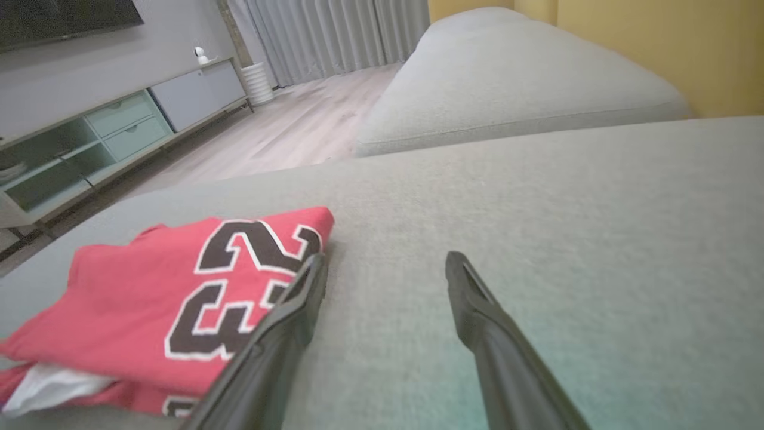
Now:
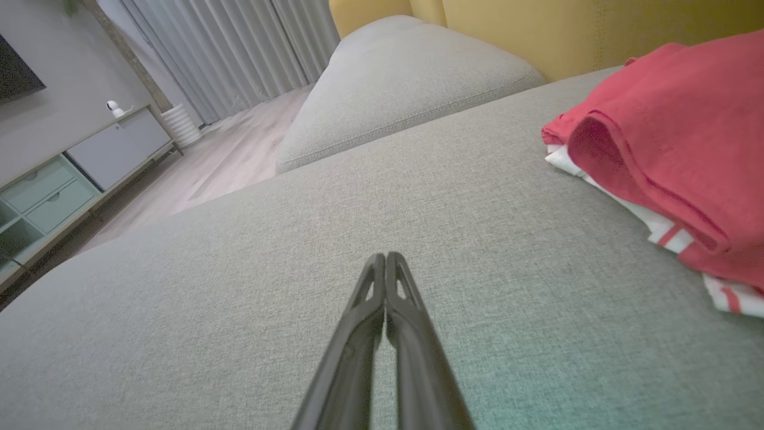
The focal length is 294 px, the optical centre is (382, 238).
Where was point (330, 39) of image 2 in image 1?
[419, 21]
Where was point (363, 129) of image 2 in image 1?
[462, 124]
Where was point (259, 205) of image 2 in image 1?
[352, 191]
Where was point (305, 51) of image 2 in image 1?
[391, 29]
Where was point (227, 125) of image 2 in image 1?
[300, 91]
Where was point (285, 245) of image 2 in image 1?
[391, 254]
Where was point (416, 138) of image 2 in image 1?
[555, 152]
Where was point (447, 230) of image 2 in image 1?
[639, 300]
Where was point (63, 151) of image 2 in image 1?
[147, 87]
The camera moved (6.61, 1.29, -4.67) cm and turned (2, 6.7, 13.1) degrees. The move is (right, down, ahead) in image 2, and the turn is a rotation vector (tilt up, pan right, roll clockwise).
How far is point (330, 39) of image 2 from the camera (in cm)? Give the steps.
In image 1: (419, 21)
Lens distortion: small
With the camera's turn undone = (419, 21) rotated by (-2, -6.7, -13.1) degrees = (337, 37)
Disparity in x = 337 - 330 = 7 px, too small to triangulate
Estimated depth ≈ 304.7 cm
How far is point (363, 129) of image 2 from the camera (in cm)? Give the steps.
In image 1: (462, 124)
Lens distortion: small
With the camera's turn undone = (462, 124) rotated by (-2, -6.7, -13.1) degrees = (400, 127)
Disparity in x = 400 - 363 = 37 px
Pixels from centre = 400 - 382 = 18 px
Depth = (focal length * move right - pixels from centre * move ahead) / disparity = (294 * 6.61 - 18 * (-4.67)) / 37 = (1943.34 - (-84.06)) / 37 = 2027.4 / 37 = 54.8 cm
